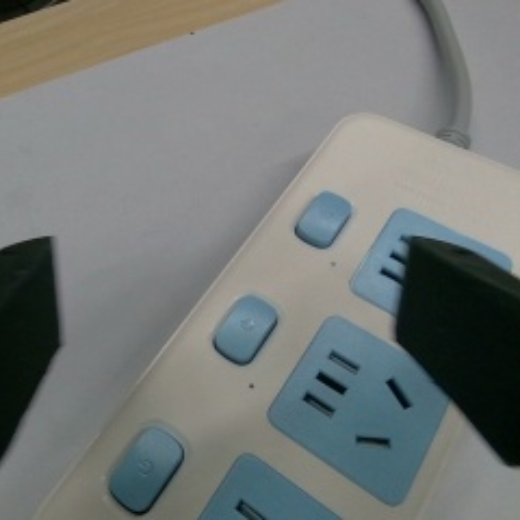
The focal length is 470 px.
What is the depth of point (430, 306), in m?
0.087
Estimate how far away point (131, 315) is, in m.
0.161
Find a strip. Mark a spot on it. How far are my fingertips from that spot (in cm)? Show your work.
Where the fingertips would meet: pixel (239, 268), depth ≈ 11.2 cm
Strip: pixel (388, 163), depth ≈ 14.6 cm
Ahead = object depth - fingertip depth = 14.6 - 11.2 = 3.4 cm
Right of the fingertips ≈ 5.0 cm
Down from the fingertips ≈ -3.2 cm
Straight-line distance = √(ahead² + right² + down²) = √(3.4² + 5.0² + (-3.2)²) = 6.8 cm
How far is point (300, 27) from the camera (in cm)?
22.9
